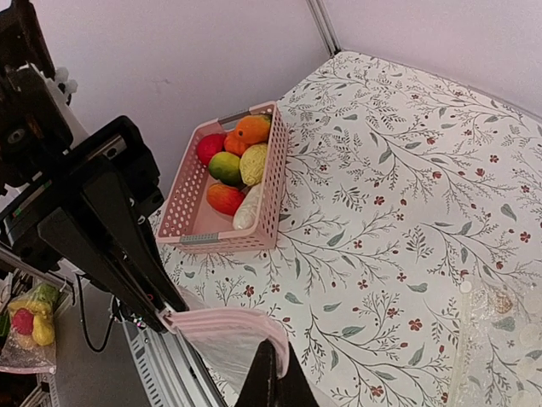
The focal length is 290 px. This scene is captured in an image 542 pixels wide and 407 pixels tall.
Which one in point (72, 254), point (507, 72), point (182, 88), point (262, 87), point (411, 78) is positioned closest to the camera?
point (72, 254)

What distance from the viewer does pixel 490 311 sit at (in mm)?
274

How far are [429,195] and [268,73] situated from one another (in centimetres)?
52.1

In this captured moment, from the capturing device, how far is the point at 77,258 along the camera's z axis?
0.373ft

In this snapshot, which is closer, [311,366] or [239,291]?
[311,366]

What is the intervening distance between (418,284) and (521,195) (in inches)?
8.54

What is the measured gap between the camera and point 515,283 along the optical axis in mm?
273

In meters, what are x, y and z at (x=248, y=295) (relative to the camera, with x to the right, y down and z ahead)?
(-0.036, 0.146, 0.446)

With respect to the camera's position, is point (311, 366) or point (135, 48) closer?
point (311, 366)

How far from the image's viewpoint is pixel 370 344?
0.33 metres

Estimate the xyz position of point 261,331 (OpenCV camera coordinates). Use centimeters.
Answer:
(-0.3, 4.4, 9.4)

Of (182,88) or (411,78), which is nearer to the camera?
(411,78)

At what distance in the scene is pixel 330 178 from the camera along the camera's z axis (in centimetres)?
49.9

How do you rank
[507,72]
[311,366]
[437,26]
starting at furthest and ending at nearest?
[437,26], [507,72], [311,366]

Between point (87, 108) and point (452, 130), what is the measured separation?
723mm

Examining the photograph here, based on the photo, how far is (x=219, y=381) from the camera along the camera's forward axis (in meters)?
0.38

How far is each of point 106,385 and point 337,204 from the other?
1.908 ft

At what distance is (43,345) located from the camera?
1.783ft

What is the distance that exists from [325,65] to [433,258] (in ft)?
1.88

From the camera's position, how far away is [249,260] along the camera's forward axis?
18.94 inches

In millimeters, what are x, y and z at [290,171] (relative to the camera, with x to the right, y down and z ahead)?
(37, -62, 551)

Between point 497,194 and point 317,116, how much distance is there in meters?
0.40

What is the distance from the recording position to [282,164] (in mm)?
549
